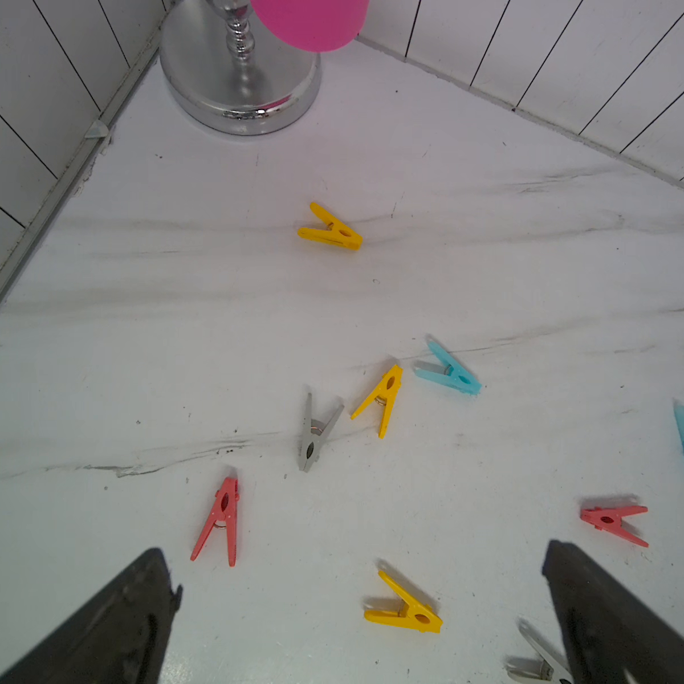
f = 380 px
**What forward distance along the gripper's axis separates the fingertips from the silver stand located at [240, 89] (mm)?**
Something like 350 mm.

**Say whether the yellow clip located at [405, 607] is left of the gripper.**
No

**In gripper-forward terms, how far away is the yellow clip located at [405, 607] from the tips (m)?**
Around 0.107 m forward.

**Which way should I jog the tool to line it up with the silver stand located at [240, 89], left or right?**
The silver stand located at [240, 89]? left.

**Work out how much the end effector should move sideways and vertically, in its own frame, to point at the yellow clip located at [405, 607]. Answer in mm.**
Move 44 mm right and 203 mm down.

